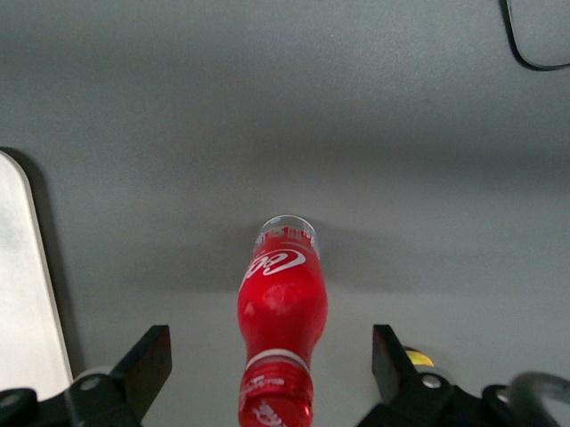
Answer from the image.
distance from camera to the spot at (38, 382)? 33.2cm
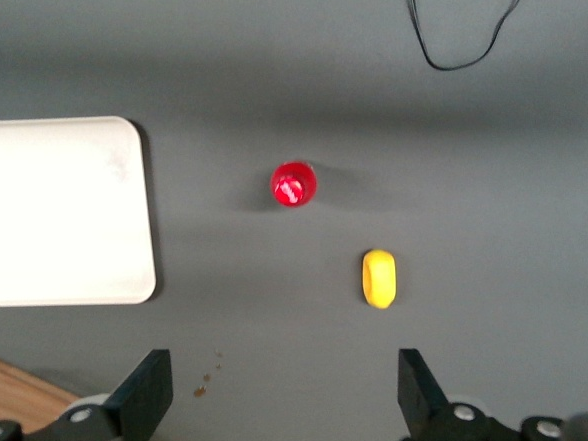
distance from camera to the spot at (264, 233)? 54.9cm
